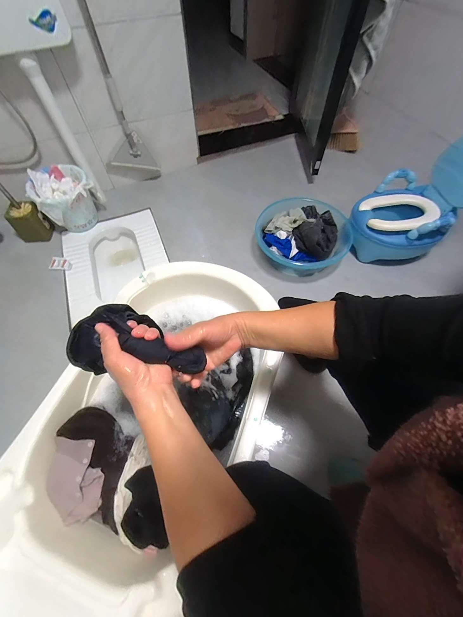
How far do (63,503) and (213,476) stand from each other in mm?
507

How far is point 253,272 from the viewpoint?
3.417 feet

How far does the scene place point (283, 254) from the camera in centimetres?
92.8

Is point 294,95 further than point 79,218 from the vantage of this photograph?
Yes

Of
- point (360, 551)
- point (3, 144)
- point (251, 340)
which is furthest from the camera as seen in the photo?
point (3, 144)

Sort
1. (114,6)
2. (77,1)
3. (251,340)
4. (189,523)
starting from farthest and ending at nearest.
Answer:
1. (114,6)
2. (77,1)
3. (251,340)
4. (189,523)

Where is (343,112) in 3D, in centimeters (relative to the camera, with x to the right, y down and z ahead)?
(56.3, -98.7, 126.1)

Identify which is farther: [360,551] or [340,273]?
[340,273]

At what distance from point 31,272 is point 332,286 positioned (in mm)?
1290

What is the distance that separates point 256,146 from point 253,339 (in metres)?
1.388

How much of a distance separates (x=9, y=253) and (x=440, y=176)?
1.792 metres

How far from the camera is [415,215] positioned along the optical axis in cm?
97.1

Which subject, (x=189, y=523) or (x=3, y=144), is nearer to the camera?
(x=189, y=523)

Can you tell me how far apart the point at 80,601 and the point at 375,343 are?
655mm

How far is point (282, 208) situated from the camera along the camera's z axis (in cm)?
103.9

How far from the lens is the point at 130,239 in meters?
1.287

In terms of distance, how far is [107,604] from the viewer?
432 mm

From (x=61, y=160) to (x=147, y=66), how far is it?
1.839 feet

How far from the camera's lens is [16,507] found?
499 mm

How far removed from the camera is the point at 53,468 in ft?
1.897

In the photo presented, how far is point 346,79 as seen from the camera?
107.8 cm

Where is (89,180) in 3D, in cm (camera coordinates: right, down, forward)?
(-60.6, -54.6, 106.9)

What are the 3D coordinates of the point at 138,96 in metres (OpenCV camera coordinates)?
(-0.430, -0.975, 1.154)
